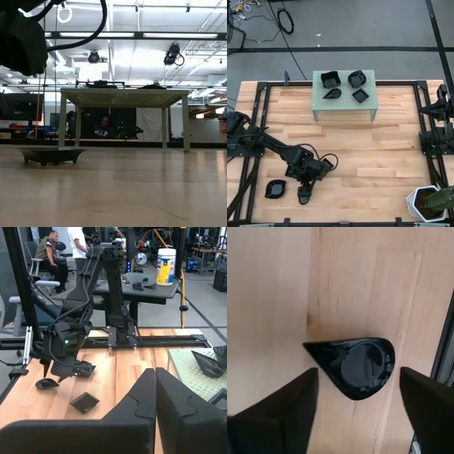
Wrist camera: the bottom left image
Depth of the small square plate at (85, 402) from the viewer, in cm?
57.9 cm.
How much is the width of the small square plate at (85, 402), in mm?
58 mm.
